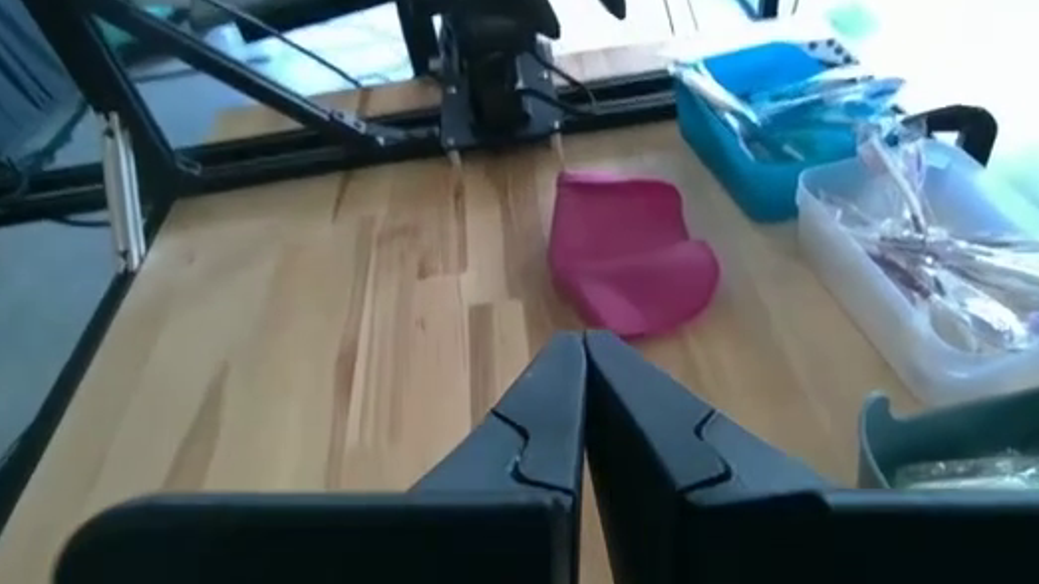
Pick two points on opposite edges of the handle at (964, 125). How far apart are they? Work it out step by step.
Real size ≈ 6.0 cm
Opposite edges: (936, 109), (993, 142)
Size in pixels = √((993 - 936)² + (142 - 109)²) = 66 px
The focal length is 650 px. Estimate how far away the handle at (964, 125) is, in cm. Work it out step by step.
Distance from the camera = focal length × real size / size in pixels = 650 × 6.0 / 66 = 59.1 cm
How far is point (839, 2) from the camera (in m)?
2.69
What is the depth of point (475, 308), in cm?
51.2
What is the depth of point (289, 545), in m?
0.03
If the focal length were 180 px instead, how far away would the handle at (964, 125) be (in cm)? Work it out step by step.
Distance from the camera = focal length × real size / size in pixels = 180 × 6.0 / 66 = 16.4 cm
